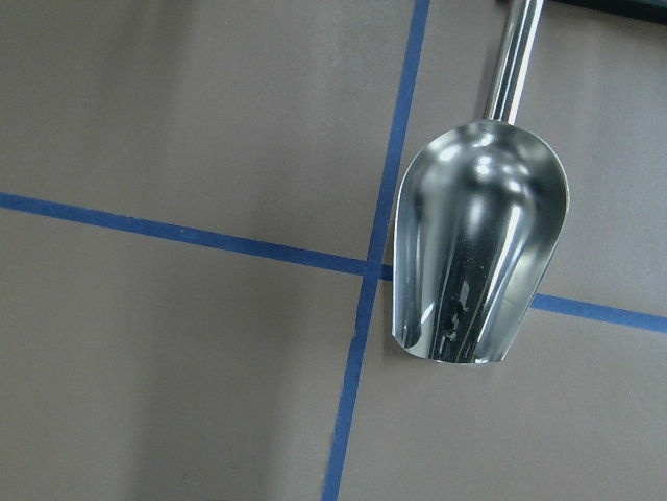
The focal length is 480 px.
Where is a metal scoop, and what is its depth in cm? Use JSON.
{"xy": [448, 297], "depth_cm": 28.5}
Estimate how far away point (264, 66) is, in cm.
32.1
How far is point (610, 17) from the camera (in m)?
0.33
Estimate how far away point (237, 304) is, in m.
0.31
